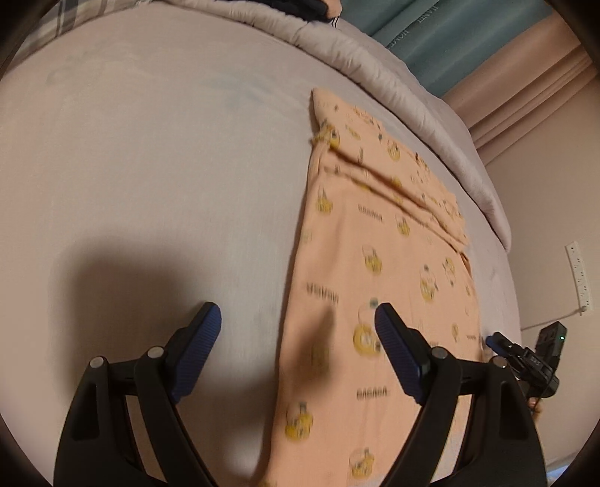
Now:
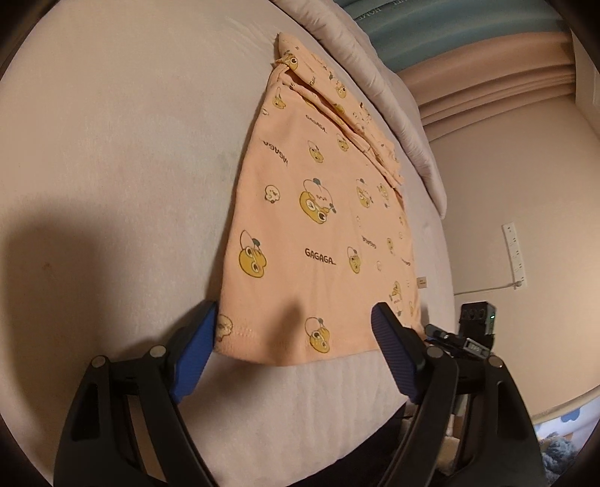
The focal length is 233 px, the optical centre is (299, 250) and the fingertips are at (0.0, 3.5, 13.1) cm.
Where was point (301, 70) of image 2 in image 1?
[345, 145]
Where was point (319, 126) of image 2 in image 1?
[374, 216]
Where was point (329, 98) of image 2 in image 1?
[383, 172]
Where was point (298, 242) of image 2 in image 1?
[349, 388]
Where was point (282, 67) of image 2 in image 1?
[322, 146]
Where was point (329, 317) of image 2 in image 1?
[375, 448]
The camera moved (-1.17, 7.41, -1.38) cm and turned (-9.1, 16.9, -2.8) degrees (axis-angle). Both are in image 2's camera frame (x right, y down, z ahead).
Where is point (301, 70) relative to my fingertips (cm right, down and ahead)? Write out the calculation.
Match in image 1: (345, 145)
Lens distortion: too large to triangulate
Estimated depth ≈ 21.7 cm
Right of the camera ≈ 0.3 cm
Down from the camera ≈ -21.6 cm
From the fingertips = (right, down, depth) - fingertips = (0.3, -21.6, 21.7) - (0.0, 3.5, 13.1) = (0.3, -25.1, 8.6) cm
Between the fingers? no
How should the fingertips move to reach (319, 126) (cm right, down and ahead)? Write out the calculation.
Match in image 1: (374, 216)
Lens distortion: too large to triangulate
Estimated depth ≈ 23.3 cm
Right of the camera ≈ 2.3 cm
Down from the camera ≈ -13.9 cm
From the fingertips = (right, down, depth) - fingertips = (2.3, -13.9, 23.3) - (0.0, 3.5, 13.1) = (2.3, -17.4, 10.2) cm
Between the fingers? no
